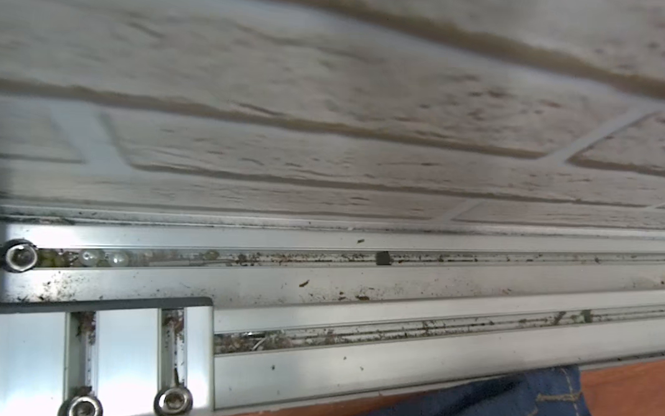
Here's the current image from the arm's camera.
1. Compared with the surface at x=582, y=262, is the surface at x=202, y=414 closer to the camera?
[a] No
[b] Yes
b
2. Is the surface at x=244, y=316 nearer to the camera than the surface at x=422, y=27, or the other way round?
[a] the surface at x=422, y=27
[b] the surface at x=244, y=316
a
3. Depth of the aluminium rail near x=25, y=380 from the viewer?
[a] 35 cm
[b] 4 cm
[c] 8 cm
[d] 17 cm
d
4. what depth is the surface at x=116, y=227 at
[a] 22 cm
[b] 7 cm
[c] 15 cm
[d] 11 cm
a
5. Give me the range from the camera to the surface at x=204, y=361.
[a] 18 cm
[b] 12 cm
a
